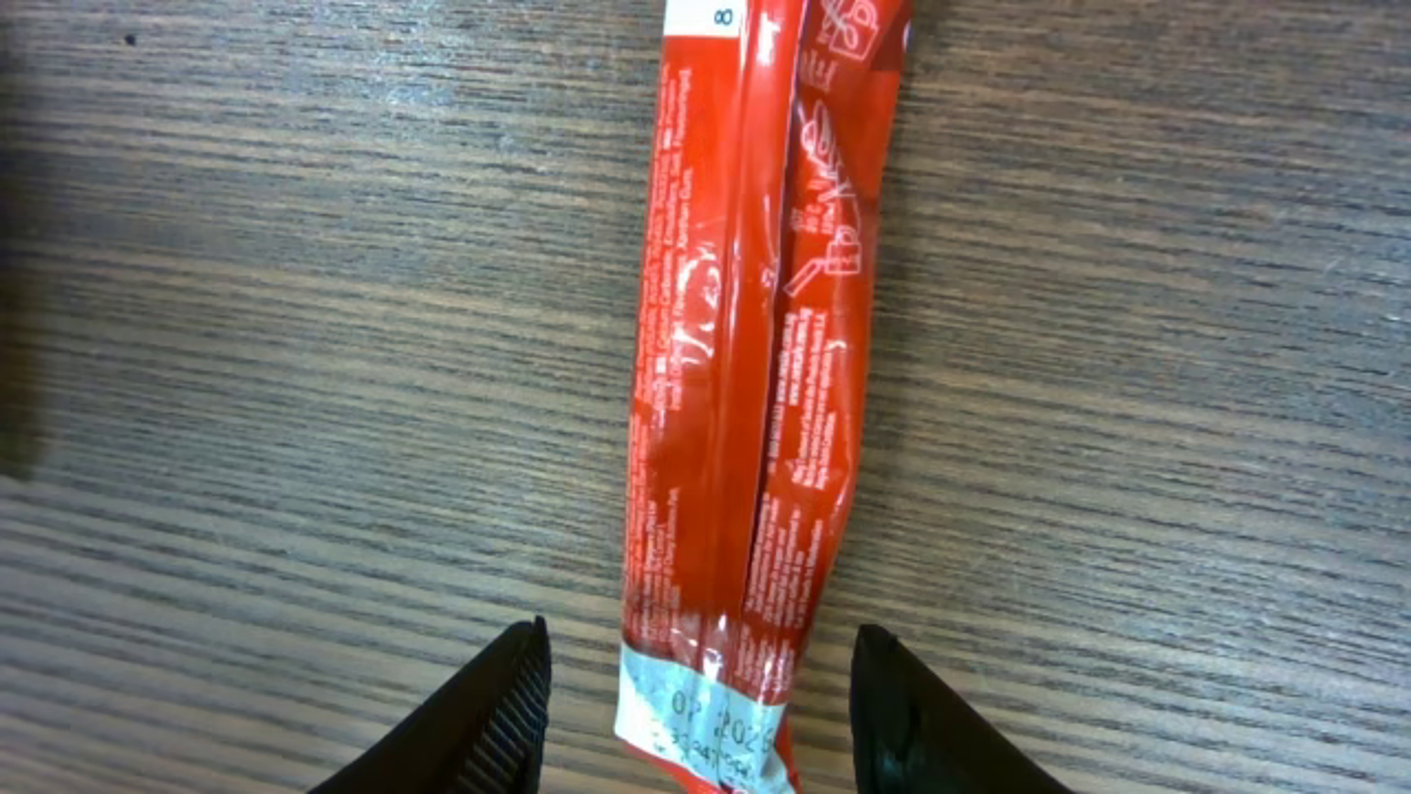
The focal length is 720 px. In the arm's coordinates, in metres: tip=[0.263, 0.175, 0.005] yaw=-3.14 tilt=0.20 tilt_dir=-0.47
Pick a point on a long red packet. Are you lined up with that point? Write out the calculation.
Long red packet: at (781, 67)
Spot straight below the gripper: (698, 650)
Error right in the picture ≈ 0.008 m
Error up in the picture ≈ 0.072 m
Picture right, in the arm's axes = (cos(yaw), sin(yaw)) = (cos(-3.14), sin(-3.14)) = (-1.000, -0.002)
Picture up, in the arm's axes = (-sin(yaw), cos(yaw)) = (0.002, -1.000)
Move = error right × picture right + error up × picture up = 0.008 × (-1.000, -0.002) + 0.072 × (0.002, -1.000) = (-0.008, -0.072) m
New position = tip + move = (0.263, 0.175) + (-0.008, -0.072) = (0.255, 0.103) m
Distance to move = √((-0.008)² + (-0.072)²) = 0.072 m
Lined up (within 0.02 m)? 0.072 ≥ 0.02, so no
